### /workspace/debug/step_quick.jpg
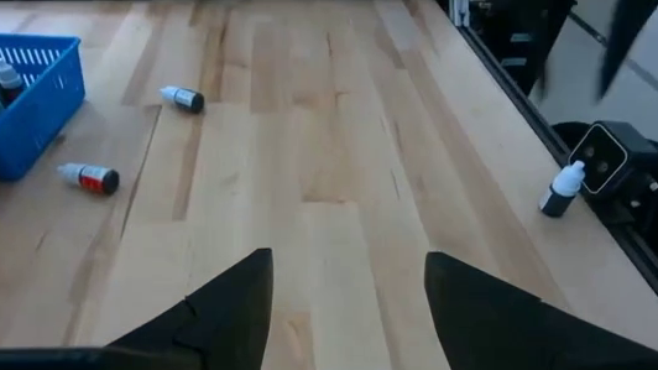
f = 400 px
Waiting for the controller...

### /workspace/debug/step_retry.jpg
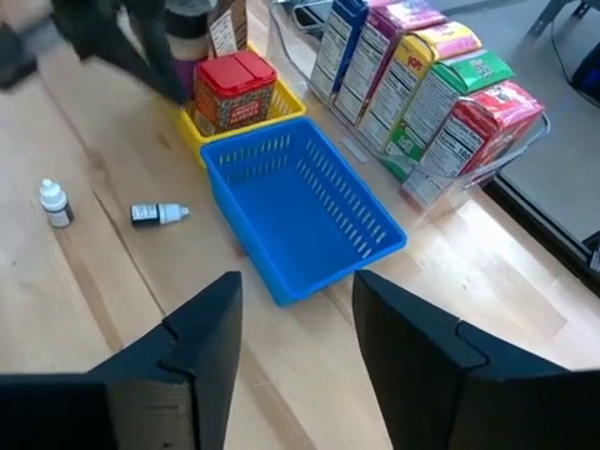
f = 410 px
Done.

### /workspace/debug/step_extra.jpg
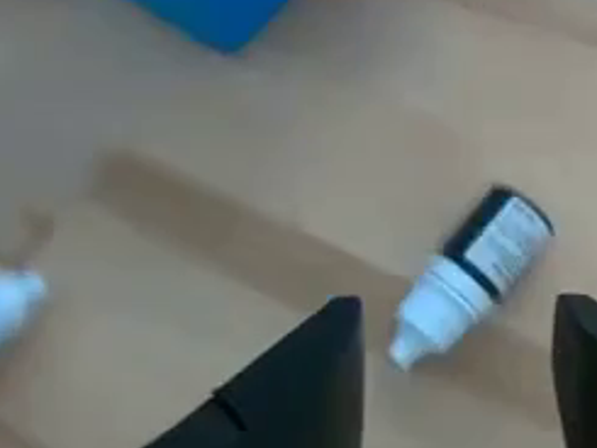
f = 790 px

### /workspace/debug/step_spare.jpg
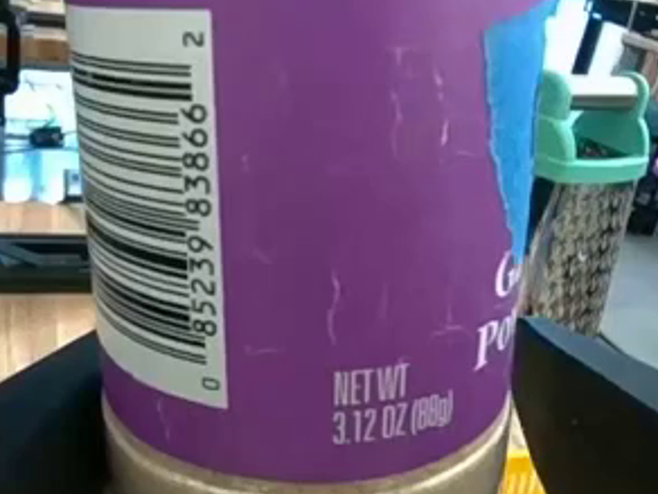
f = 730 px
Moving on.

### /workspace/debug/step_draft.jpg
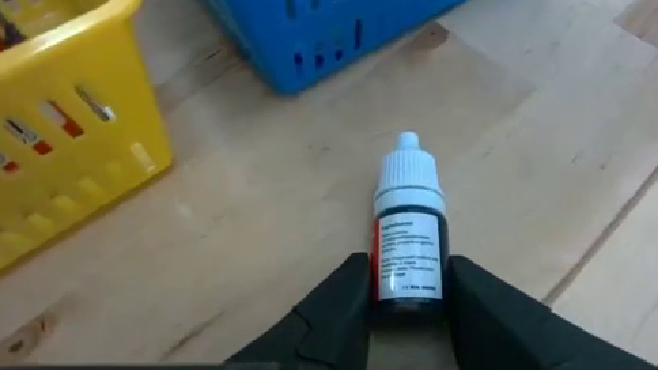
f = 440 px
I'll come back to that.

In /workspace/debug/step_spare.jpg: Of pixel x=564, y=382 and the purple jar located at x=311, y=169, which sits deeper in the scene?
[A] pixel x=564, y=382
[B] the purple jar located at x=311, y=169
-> [A] pixel x=564, y=382
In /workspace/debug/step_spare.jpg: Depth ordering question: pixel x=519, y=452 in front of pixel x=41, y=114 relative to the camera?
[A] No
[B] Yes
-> [B] Yes
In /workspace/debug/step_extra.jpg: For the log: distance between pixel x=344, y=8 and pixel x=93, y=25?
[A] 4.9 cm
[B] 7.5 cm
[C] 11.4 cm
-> [B] 7.5 cm
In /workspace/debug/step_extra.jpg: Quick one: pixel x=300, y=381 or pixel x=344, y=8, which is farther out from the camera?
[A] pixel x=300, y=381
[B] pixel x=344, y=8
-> [B] pixel x=344, y=8
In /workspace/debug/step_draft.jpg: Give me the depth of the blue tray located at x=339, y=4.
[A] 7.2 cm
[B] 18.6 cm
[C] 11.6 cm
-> [C] 11.6 cm
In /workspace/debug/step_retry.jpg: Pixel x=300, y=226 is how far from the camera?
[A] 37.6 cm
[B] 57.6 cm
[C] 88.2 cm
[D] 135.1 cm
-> [A] 37.6 cm
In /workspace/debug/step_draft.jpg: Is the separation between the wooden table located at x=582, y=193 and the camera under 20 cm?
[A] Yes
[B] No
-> [A] Yes
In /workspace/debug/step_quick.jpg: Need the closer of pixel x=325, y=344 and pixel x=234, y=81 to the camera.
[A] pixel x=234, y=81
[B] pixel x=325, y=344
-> [B] pixel x=325, y=344
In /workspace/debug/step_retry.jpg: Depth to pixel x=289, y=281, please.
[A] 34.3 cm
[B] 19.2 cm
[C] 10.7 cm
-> [A] 34.3 cm
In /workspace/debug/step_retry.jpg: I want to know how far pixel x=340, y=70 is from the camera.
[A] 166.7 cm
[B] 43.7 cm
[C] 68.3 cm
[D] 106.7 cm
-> [B] 43.7 cm
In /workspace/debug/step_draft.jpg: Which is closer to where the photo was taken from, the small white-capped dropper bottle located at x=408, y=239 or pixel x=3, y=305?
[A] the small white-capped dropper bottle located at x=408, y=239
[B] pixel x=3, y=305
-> [A] the small white-capped dropper bottle located at x=408, y=239
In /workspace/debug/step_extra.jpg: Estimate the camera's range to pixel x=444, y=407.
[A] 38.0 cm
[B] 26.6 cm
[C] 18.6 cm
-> [C] 18.6 cm
